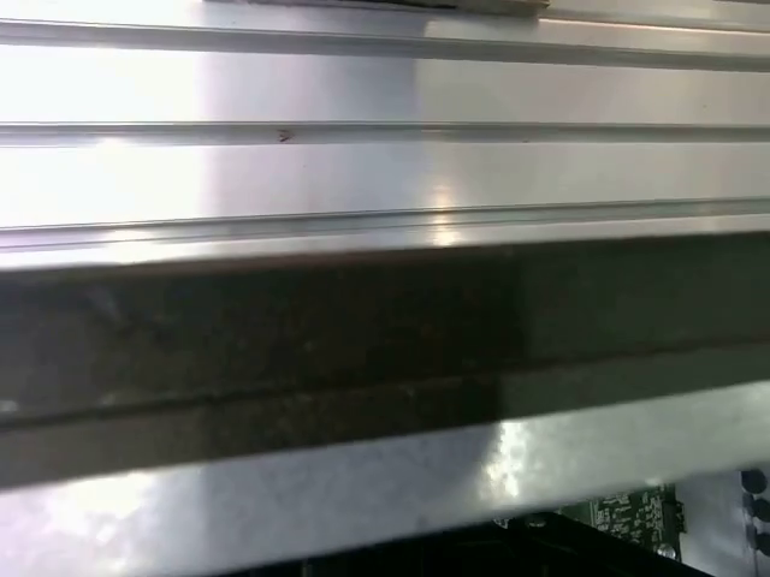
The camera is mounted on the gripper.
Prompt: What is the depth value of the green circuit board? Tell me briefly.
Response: It's 0.207 m away.

